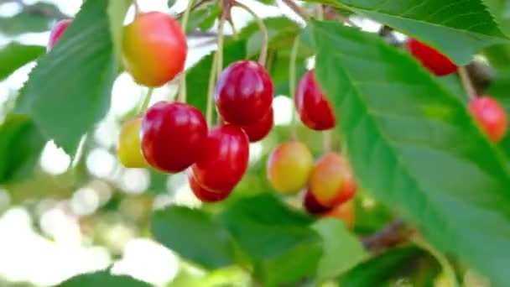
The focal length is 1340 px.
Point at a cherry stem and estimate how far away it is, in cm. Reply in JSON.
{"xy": [293, 85], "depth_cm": 47.5}
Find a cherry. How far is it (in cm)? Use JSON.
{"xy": [153, 49], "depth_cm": 36.3}
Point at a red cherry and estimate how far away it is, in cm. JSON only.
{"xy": [173, 136], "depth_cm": 38.6}
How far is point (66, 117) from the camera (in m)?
0.35
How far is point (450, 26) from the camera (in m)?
0.39
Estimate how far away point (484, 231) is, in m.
0.34
